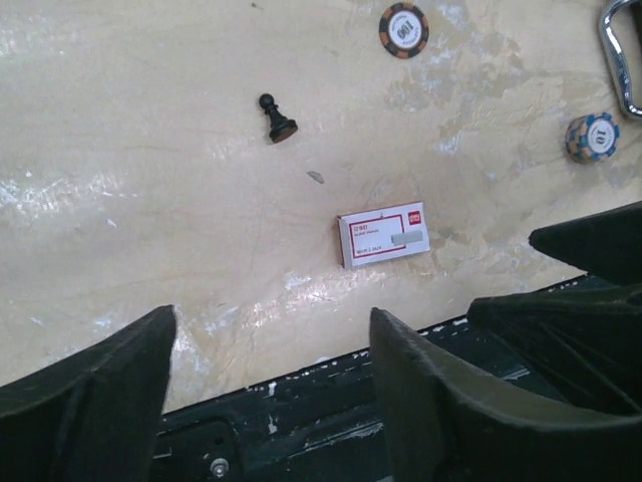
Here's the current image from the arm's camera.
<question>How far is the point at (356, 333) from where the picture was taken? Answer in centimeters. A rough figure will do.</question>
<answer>roughly 34 centimeters</answer>
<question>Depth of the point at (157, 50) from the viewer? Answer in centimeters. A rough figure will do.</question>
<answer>roughly 28 centimeters</answer>
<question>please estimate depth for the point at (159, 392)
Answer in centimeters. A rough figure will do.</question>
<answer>roughly 12 centimeters</answer>
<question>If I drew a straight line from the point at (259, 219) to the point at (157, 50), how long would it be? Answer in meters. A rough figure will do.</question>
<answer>roughly 0.13 meters</answer>
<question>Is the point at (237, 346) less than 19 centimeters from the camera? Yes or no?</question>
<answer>no</answer>
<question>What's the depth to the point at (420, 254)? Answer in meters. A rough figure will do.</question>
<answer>roughly 0.35 meters</answer>
